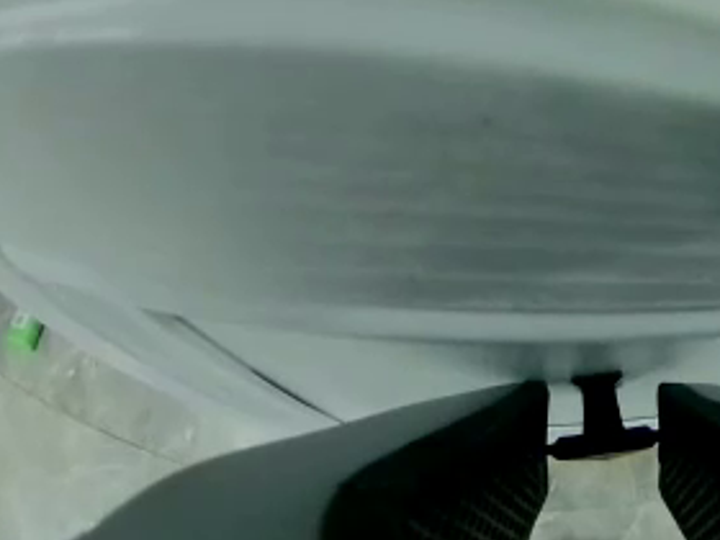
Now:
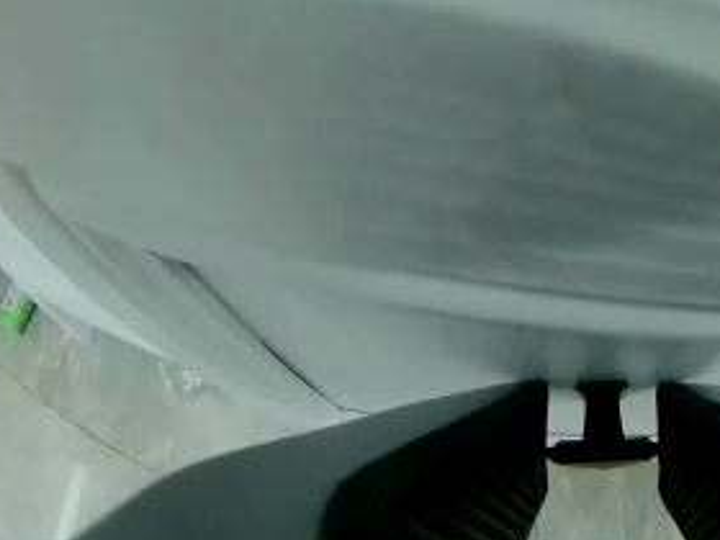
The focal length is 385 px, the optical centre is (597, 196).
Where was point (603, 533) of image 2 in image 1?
[613, 477]
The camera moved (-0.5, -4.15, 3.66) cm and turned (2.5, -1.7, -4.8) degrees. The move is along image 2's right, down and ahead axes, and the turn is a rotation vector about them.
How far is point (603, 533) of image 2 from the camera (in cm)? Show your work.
In image 1: (613, 477)
Lens distortion: too large to triangulate
Estimated depth ≈ 44.2 cm
